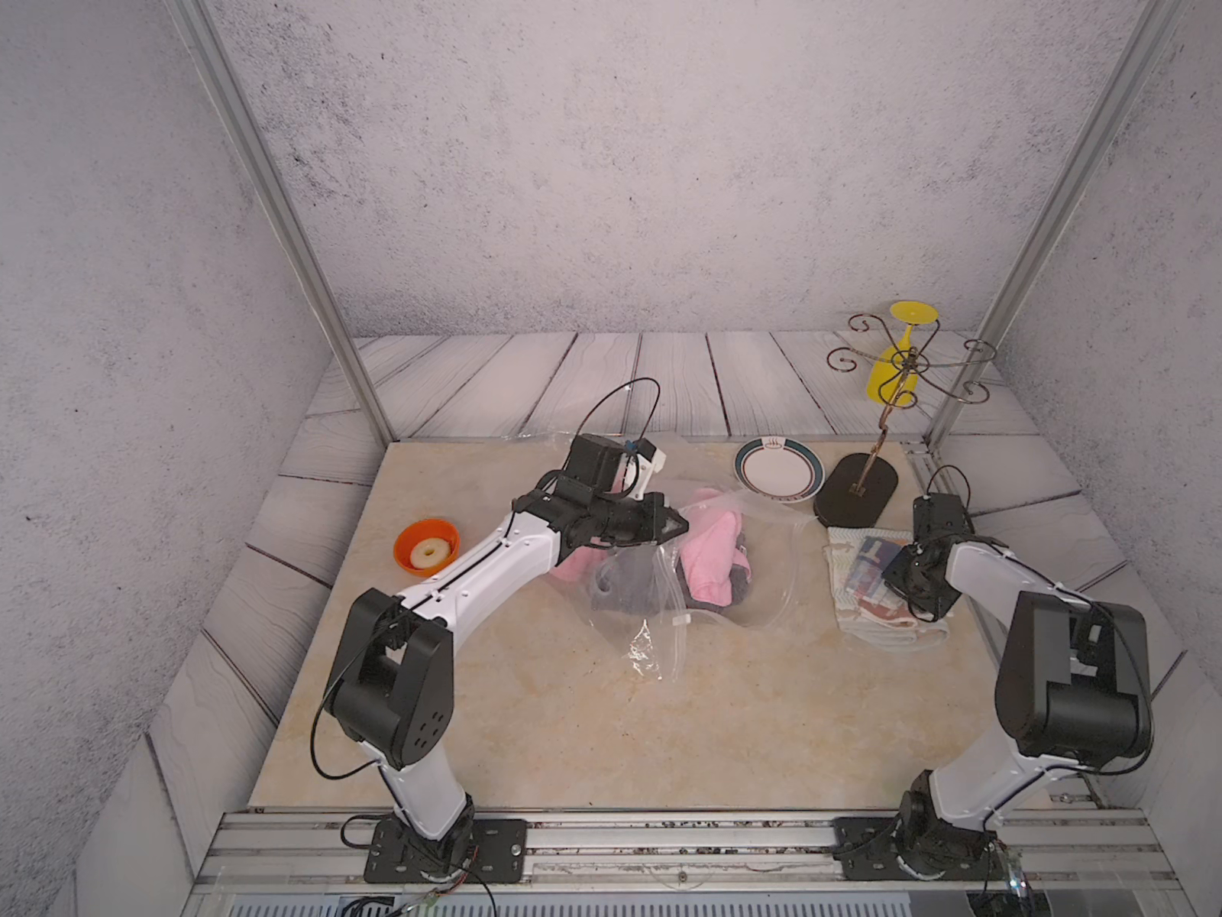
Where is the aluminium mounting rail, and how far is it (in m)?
(1120, 850), 0.756 m
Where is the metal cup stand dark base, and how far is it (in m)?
(867, 483), 1.111 m
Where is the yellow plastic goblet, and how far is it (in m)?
(894, 377), 0.892 m
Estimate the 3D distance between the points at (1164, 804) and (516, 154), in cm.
124.9
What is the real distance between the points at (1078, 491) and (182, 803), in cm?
129.4
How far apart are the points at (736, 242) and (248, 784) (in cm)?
108.8
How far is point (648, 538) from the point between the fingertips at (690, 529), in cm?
10.8
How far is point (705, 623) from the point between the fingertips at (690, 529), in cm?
14.5
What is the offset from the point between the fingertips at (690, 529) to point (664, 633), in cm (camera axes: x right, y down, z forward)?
-3.8, 14.7, -1.4
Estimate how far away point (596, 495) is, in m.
0.688
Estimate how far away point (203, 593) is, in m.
0.730
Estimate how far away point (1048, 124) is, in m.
0.819
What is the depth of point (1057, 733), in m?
0.472
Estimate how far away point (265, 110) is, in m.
0.801
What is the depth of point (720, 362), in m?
1.135
